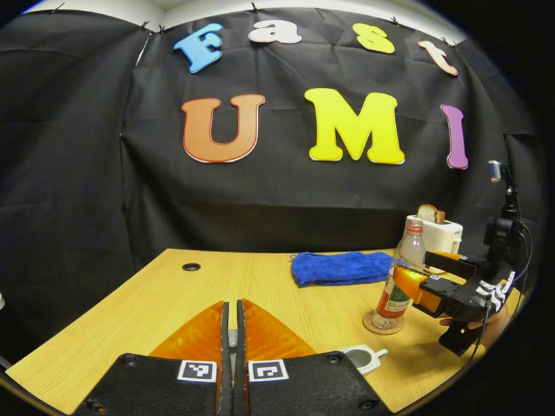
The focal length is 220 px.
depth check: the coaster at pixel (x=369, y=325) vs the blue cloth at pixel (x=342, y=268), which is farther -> the blue cloth
